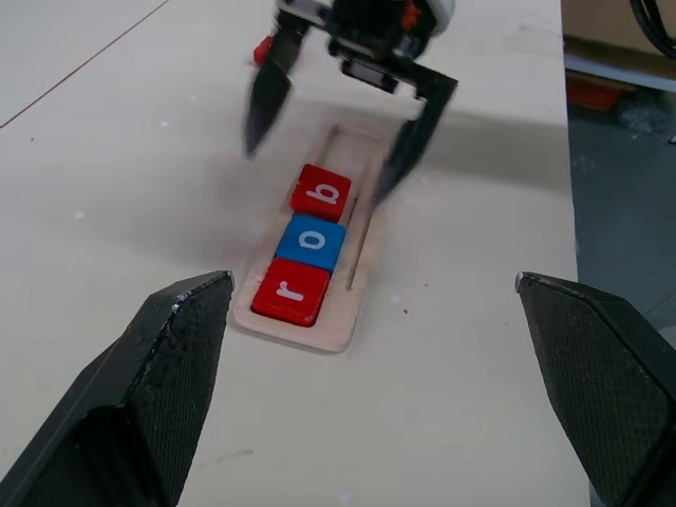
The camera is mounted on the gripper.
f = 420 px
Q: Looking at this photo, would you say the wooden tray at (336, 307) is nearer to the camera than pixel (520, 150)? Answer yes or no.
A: Yes.
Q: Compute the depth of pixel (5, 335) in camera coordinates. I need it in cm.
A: Estimated at 17.5 centimetres.
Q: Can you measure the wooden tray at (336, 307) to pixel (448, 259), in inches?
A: About 2.7 inches, straight-line.
